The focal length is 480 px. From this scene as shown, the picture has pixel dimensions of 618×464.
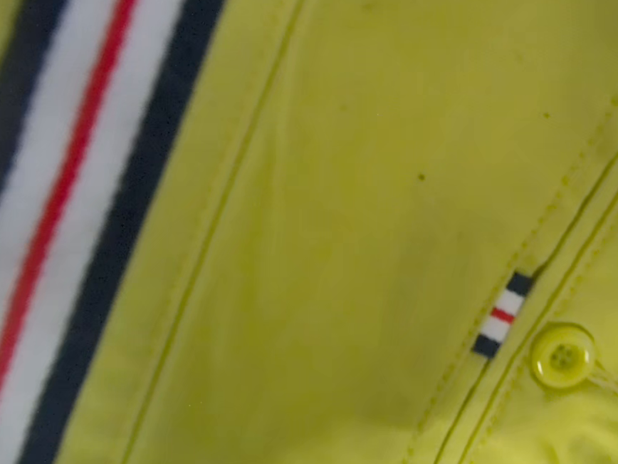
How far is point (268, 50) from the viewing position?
0.086 metres

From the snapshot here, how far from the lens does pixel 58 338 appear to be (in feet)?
0.317

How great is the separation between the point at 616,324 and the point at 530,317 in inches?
0.84

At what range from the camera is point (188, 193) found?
0.091 metres

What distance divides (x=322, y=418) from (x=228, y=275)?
0.035 m

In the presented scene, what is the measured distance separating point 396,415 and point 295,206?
0.048 m

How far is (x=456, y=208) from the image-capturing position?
9.3 centimetres

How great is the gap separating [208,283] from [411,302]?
3.9 cm

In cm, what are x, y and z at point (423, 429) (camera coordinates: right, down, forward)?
(2.6, 4.1, 10.4)

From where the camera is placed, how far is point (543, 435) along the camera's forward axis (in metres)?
0.105

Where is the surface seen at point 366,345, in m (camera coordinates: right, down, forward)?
(0.012, 0.022, 0.100)

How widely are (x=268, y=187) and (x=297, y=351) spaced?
31mm

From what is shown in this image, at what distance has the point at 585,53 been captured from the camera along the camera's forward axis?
0.272 feet

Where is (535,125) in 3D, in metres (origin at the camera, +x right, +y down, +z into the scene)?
(0.045, -0.020, 0.088)

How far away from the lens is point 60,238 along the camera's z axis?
9.3 cm

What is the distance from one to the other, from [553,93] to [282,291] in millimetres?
65

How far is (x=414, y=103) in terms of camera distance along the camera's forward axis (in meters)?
0.089

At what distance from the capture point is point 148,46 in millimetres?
85
